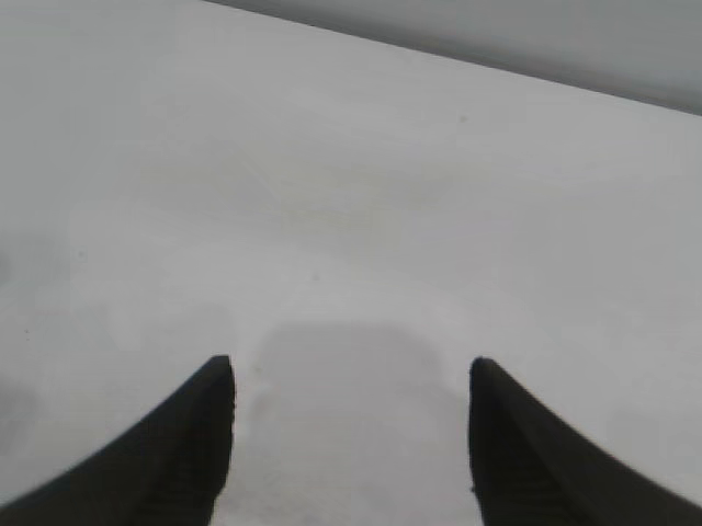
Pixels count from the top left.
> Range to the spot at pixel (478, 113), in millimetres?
344
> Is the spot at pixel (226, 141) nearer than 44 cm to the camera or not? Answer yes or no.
Yes.
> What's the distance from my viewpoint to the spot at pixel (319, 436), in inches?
10.9
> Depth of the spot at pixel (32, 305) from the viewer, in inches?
11.7
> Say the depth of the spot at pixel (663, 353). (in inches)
11.5
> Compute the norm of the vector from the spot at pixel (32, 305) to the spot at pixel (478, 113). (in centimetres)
27.2
